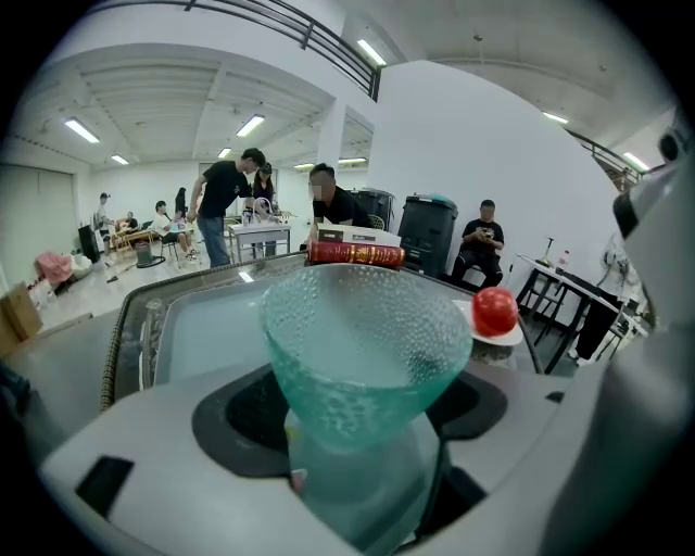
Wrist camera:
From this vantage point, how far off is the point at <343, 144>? 3.73m.
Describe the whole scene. A translucent teal bowl is right in front of the camera, above a table that also has a thick red book and a white plate holding a shiny red round object. Behind the table, several people stand or sit in a large white room with ceiling lights, work tables and dark bins. The view is a fisheye one with dark corners.
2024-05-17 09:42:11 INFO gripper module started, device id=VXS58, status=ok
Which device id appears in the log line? VXS58
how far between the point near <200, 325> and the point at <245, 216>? 1.89m.
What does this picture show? A gripper's wide-angle view shows a translucent teal bowl with a bumpy texture up close, with a red round object on a white plate and several people in a white room behind it.
